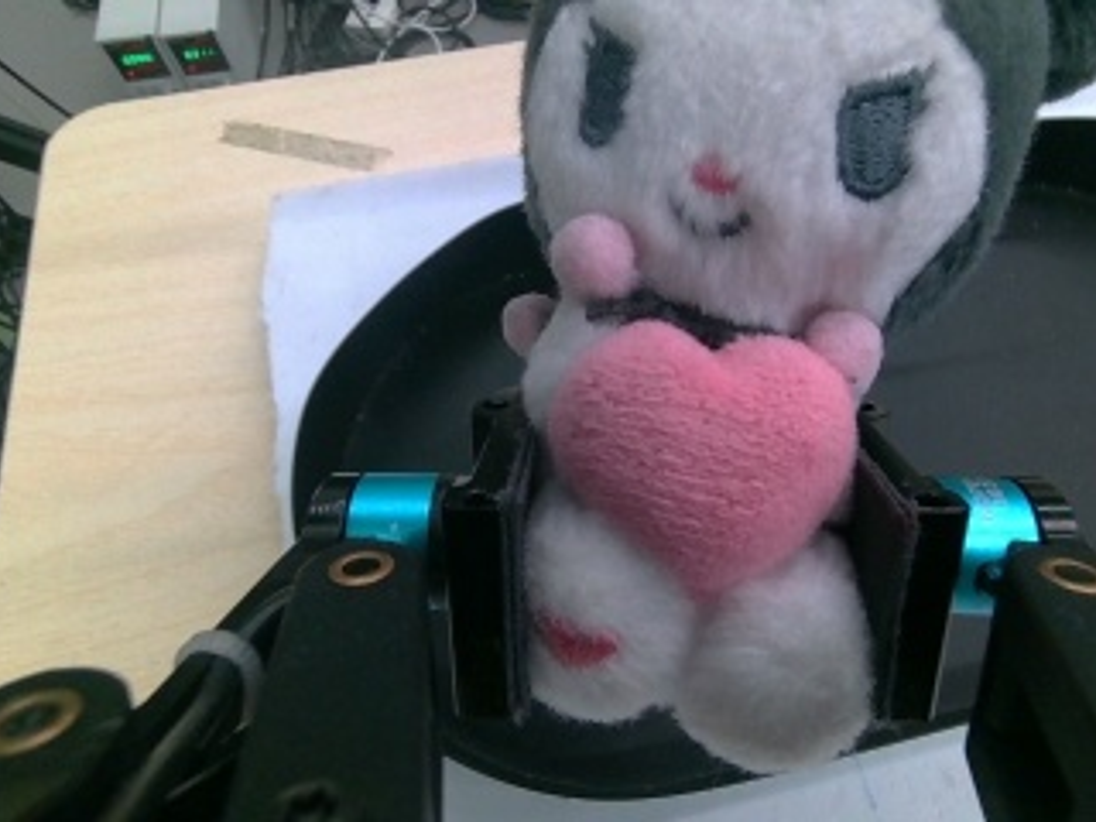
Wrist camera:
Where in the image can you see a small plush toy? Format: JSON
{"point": [731, 361]}

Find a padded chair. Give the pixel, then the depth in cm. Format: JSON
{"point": null, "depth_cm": null}

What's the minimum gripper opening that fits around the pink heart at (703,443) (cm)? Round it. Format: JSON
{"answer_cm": 3}

